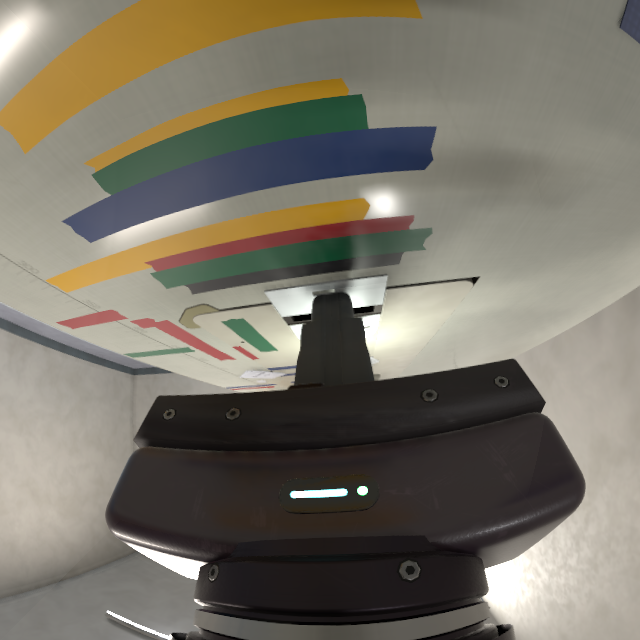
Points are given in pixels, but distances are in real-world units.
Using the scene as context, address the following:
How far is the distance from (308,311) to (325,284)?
36 millimetres

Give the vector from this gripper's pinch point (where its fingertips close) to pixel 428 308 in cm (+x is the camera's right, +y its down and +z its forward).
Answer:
(6.7, -0.2, 3.0)

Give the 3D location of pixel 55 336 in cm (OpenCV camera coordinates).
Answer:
(-275.3, 17.2, 220.7)

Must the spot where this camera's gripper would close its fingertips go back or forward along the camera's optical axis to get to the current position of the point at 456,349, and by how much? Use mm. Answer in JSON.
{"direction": "forward", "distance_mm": 183}

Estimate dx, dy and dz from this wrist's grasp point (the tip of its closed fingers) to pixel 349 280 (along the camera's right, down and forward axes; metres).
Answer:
(0.007, -0.014, -0.018)

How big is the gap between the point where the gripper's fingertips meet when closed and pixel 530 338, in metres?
0.35

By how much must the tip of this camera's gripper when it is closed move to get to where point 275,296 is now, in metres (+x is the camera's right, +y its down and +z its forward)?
(-0.031, -0.007, -0.008)

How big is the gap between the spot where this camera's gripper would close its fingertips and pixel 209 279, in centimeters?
6.9

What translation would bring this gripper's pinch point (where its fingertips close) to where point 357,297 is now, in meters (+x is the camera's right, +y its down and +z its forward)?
(0.014, -0.007, 0.002)

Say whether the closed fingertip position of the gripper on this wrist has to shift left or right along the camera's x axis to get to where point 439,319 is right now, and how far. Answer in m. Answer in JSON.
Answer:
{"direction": "right", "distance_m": 0.086}

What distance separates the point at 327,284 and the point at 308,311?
1.42 inches

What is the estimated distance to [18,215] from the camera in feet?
0.21

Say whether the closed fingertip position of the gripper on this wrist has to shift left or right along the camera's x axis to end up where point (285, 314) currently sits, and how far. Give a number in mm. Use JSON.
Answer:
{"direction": "left", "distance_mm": 29}

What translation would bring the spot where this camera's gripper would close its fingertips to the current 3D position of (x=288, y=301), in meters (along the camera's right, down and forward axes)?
(-0.025, -0.004, -0.001)

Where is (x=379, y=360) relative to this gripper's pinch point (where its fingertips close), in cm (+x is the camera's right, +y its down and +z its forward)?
(6.4, 5.4, 18.5)

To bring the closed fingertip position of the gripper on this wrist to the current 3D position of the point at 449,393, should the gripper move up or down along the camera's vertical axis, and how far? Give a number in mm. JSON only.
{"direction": "down", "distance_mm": 24}

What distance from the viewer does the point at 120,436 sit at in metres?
3.12

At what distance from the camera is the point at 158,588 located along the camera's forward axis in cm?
185.3

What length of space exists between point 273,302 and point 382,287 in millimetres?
60

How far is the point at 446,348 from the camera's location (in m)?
0.33
